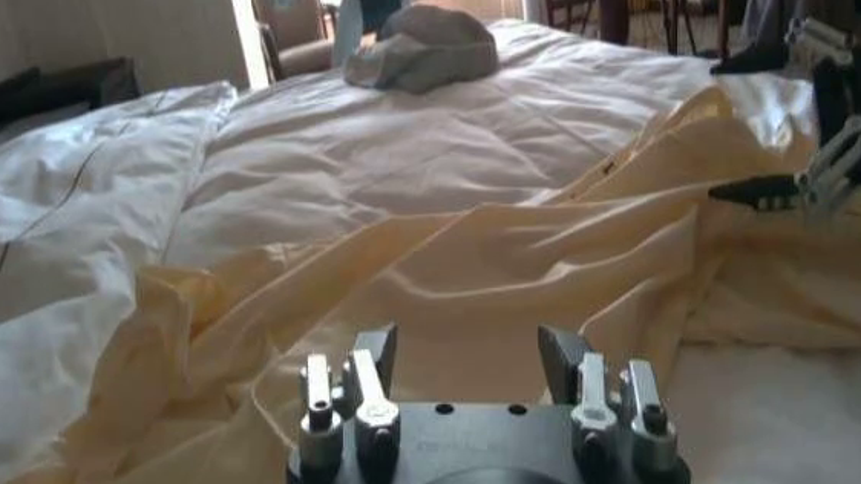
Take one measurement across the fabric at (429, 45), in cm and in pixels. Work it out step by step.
Real span ≈ 45.5 cm
Edges: (344, 68), (488, 30)
Span in the image = √((488 − 344)² + (68 − 30)²) = 149 px
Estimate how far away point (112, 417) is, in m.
0.427
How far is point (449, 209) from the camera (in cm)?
69.4
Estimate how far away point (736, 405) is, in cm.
36.0
